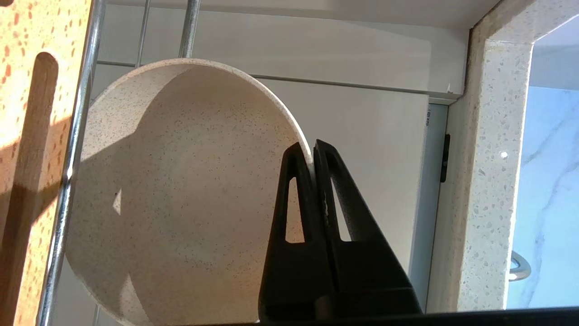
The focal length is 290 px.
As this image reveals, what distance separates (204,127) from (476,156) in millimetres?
223

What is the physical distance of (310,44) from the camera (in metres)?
0.288

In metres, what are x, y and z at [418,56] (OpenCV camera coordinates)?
(0.122, -0.105, 0.279)

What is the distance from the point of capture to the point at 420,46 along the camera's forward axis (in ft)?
0.914

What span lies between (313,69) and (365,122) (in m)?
0.072

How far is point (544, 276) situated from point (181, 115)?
0.841 m

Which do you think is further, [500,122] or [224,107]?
[500,122]

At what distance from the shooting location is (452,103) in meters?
0.295

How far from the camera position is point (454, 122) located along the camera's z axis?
0.288 meters

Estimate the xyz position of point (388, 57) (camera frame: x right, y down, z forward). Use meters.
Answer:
(0.094, -0.105, 0.281)

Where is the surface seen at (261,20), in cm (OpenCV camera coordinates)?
(-2.8, -14.5, 29.2)

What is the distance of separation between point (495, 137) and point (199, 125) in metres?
0.241

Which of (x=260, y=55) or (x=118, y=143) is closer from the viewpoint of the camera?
(x=118, y=143)

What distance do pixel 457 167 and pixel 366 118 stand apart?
0.314 feet

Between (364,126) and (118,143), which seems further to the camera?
(364,126)

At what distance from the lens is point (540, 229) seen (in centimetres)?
66.1

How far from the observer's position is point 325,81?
287mm

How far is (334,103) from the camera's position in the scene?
287 millimetres

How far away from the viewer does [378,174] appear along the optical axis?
0.926 feet

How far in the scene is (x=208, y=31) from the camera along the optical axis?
0.296m

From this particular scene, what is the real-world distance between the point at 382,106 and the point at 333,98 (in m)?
0.047
